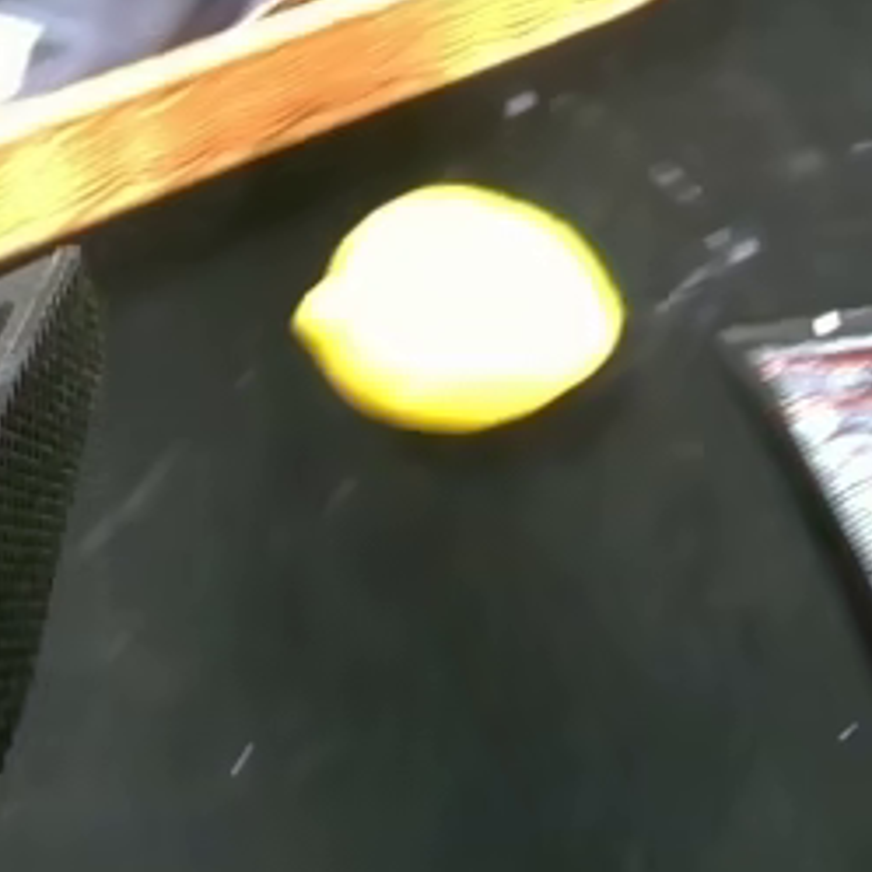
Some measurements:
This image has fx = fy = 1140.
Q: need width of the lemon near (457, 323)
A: 3.1 in.
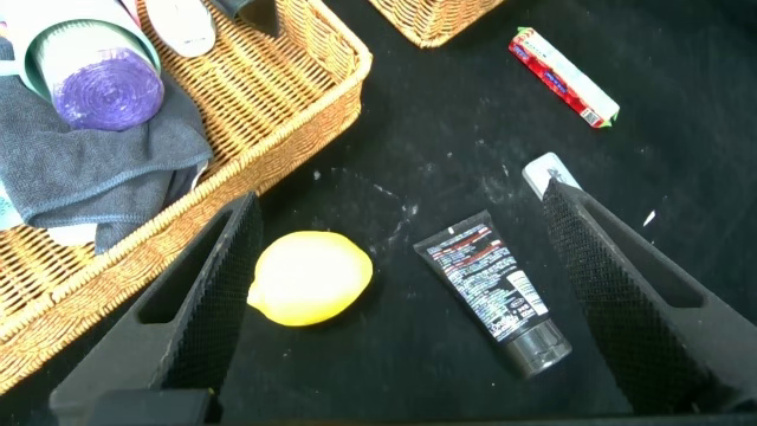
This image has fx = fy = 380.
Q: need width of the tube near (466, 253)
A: 2.0 in.
